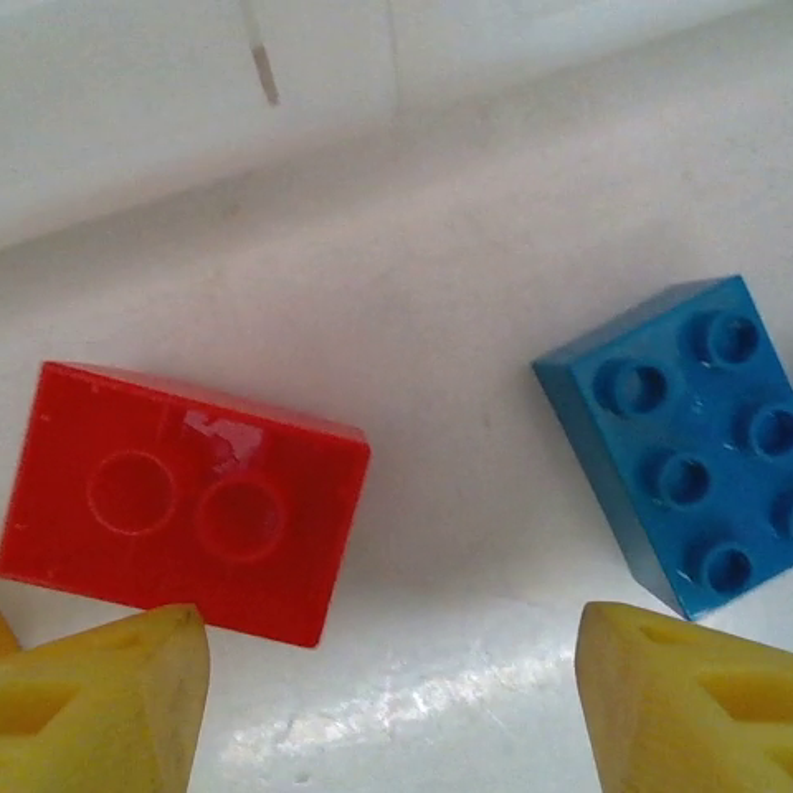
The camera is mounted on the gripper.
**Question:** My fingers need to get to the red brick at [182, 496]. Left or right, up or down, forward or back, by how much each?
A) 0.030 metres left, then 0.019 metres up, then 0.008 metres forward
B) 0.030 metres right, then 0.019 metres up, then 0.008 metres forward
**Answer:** A

